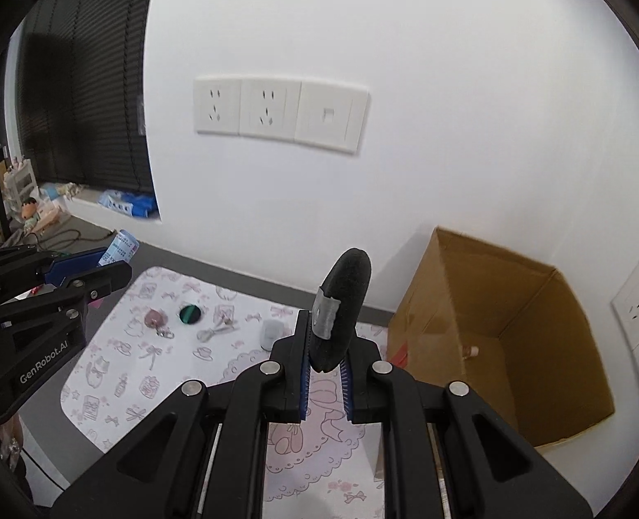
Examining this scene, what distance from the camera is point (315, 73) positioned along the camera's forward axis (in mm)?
254

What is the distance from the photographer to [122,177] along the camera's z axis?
0.478 m

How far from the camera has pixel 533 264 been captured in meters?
0.315

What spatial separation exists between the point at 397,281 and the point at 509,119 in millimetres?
327

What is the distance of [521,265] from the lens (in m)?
0.323

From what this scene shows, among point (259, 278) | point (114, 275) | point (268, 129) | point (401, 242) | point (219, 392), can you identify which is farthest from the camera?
point (259, 278)

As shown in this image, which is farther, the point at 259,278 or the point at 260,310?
the point at 259,278

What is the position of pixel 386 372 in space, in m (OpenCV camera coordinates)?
(0.021, 0.035, 0.072)

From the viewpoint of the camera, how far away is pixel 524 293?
0.351 m

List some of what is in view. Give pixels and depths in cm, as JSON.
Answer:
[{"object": "black puff", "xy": [341, 311], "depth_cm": 7.7}]

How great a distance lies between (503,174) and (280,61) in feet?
1.109

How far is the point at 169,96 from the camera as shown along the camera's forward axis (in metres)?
0.296

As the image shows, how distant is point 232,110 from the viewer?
0.300 metres

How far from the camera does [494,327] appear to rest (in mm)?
418

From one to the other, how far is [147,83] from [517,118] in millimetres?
572

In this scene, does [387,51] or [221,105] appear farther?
[221,105]

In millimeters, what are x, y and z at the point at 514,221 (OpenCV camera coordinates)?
(306, -58, 310)

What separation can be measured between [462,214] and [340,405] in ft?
1.112
